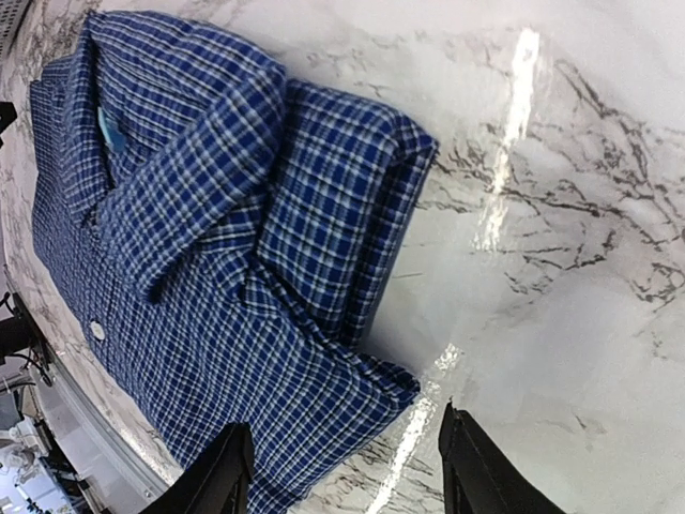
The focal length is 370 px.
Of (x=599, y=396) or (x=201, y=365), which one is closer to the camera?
(x=599, y=396)

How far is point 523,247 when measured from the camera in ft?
0.328

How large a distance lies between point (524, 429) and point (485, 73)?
0.119m

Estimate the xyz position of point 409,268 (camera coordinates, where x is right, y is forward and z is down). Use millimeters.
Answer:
(25, 121, 5)

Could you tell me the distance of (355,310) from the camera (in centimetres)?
12.3

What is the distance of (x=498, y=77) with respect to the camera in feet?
0.305

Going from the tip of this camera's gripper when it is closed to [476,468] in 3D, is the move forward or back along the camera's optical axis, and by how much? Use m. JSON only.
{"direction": "back", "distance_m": 0.028}

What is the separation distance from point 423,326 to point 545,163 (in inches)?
2.61

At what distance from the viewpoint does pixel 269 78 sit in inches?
3.80

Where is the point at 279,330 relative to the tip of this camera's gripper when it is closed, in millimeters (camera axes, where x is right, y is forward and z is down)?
(-18, 23, -27)

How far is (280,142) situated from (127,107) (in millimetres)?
80

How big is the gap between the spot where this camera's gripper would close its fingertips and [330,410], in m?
0.025

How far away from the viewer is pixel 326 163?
101mm

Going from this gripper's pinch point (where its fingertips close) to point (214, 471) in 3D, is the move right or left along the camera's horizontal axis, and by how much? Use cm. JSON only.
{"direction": "left", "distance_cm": 2.6}

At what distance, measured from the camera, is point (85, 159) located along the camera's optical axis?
0.149 meters

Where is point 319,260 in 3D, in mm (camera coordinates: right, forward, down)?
(-4, 107, 2)

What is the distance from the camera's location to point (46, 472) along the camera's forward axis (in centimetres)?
219.2

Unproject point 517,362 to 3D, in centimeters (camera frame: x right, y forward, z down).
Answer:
(6.0, 10.7, 3.5)

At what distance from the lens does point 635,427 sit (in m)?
0.087

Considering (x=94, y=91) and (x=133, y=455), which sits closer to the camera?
(x=94, y=91)

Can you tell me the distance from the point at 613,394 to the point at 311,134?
0.128 meters

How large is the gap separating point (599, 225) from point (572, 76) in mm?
43

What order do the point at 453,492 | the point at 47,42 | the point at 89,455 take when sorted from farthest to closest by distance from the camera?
1. the point at 89,455
2. the point at 47,42
3. the point at 453,492

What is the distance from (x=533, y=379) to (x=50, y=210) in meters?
0.328

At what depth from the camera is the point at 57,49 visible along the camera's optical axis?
25.0 centimetres

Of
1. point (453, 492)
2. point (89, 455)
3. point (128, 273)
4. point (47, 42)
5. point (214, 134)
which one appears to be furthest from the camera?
point (89, 455)

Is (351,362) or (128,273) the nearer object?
(351,362)
